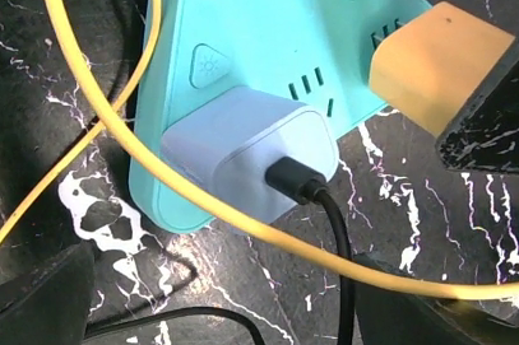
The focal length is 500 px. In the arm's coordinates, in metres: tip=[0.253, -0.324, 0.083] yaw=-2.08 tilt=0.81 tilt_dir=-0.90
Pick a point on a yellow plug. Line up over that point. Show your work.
Yellow plug: at (429, 65)
Where the gripper would land: (182, 232)
Offset right in the picture ≈ 0.076 m
Offset up in the picture ≈ 0.063 m
Picture right, in the arm's axes = (cos(yaw), sin(yaw)) = (cos(-2.08), sin(-2.08)) = (-0.487, -0.873)
Picture up, in the arm's axes = (-sin(yaw), cos(yaw)) = (0.873, -0.487)
Move = offset right × picture right + offset up × picture up = 0.076 × (-0.487, -0.873) + 0.063 × (0.873, -0.487) = (0.018, -0.097) m
Goal = tip + move = (0.253, -0.324) + (0.018, -0.097) = (0.271, -0.421) m
Distance to move = √(0.018² + (-0.097)²) = 0.099 m
Lined up already (within 0.02 m)? 0.099 ≥ 0.02, so no
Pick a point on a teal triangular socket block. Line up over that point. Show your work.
Teal triangular socket block: at (282, 4)
Where the gripper would land: (182, 232)
Offset right in the picture ≈ 0.032 m
Offset up in the picture ≈ 0.084 m
Picture right, in the arm's axes = (cos(yaw), sin(yaw)) = (cos(-2.08), sin(-2.08)) = (-0.487, -0.873)
Picture up, in the arm's axes = (-sin(yaw), cos(yaw)) = (0.873, -0.487)
Move = offset right × picture right + offset up × picture up = 0.032 × (-0.487, -0.873) + 0.084 × (0.873, -0.487) = (0.058, -0.069) m
Goal = tip + move = (0.253, -0.324) + (0.058, -0.069) = (0.311, -0.393) m
Distance to move = √(0.058² + (-0.069)²) = 0.090 m
Lined up already (within 0.02 m)? 0.090 ≥ 0.02, so no
